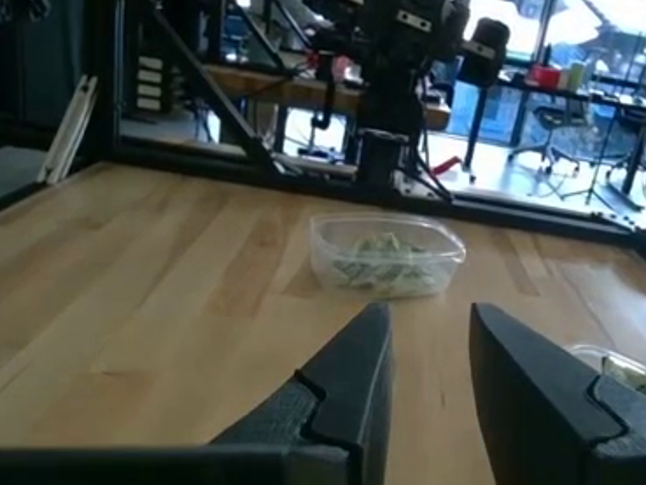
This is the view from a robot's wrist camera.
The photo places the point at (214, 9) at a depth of 2.5 meters.
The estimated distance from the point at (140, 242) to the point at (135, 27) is 0.3 meters.
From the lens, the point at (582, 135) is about 4.3 meters away.
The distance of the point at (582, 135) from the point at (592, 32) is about 0.8 meters.
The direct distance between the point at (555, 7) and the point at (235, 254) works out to 4.6 meters.
